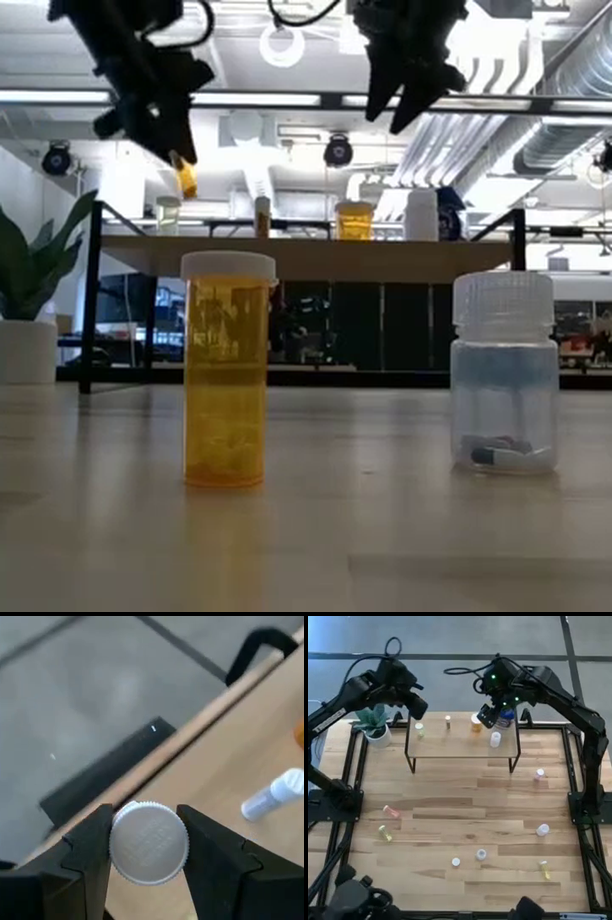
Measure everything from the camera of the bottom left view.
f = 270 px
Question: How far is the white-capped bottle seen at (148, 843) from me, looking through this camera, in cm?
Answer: 8.7

